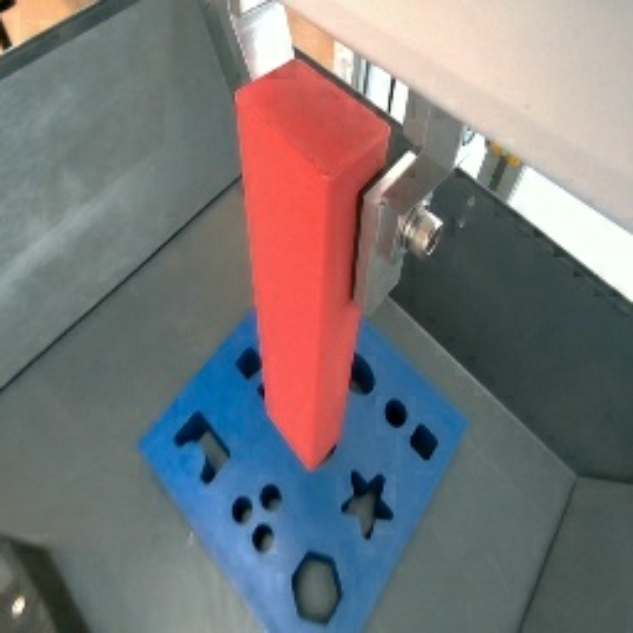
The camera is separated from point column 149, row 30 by 49.7 cm.
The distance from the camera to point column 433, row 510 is 39.4 cm.
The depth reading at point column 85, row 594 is 35.7 cm.
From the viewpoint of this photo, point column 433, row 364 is 45.9 cm away.
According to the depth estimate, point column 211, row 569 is 36.8 cm from the camera.
